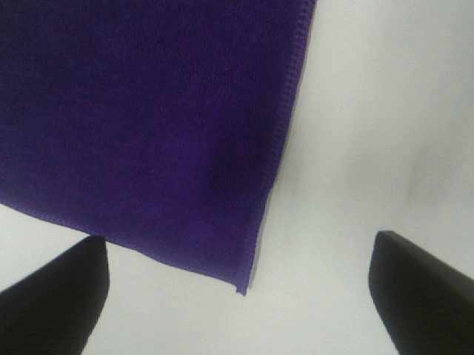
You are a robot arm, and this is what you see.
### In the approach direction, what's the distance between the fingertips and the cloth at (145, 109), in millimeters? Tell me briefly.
Looking down the gripper's axis, the fingertips are behind the cloth at (145, 109) by 71 millimeters.

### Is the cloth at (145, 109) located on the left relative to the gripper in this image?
Yes

